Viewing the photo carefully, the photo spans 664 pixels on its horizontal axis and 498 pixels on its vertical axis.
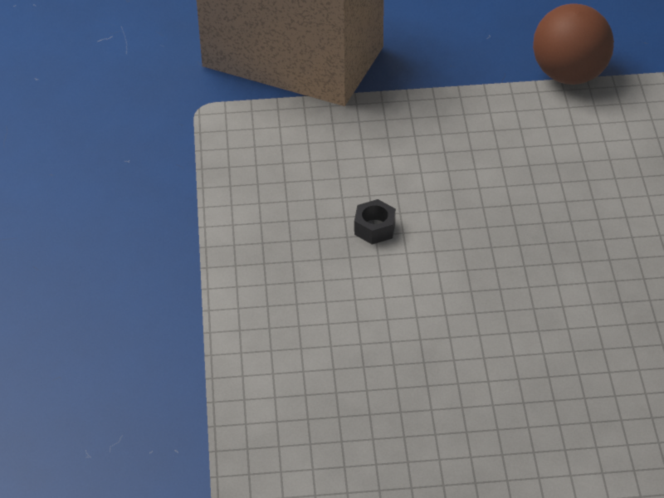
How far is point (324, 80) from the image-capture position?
92.3 cm

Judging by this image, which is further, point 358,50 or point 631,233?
point 358,50

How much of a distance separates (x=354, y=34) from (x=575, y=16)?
0.116m

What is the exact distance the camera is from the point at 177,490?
76.0 centimetres

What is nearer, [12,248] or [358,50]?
[12,248]

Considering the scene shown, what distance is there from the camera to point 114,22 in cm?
98.4

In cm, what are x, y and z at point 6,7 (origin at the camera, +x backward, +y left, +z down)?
(-99.5, 18.6, -13.8)

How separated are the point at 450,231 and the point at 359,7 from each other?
0.131m

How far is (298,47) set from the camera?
0.915 meters

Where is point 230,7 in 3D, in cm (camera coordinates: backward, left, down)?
(-91.5, 5.3, -12.7)

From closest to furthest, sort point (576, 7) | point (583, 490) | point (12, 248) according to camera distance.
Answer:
point (583, 490)
point (12, 248)
point (576, 7)

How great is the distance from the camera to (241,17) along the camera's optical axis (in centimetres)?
91.7

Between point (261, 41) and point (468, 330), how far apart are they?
0.206 metres

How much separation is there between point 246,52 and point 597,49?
185 mm

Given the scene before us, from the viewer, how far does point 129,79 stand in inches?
37.40

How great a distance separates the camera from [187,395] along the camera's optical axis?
0.797m

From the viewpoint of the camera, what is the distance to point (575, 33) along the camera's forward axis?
911mm
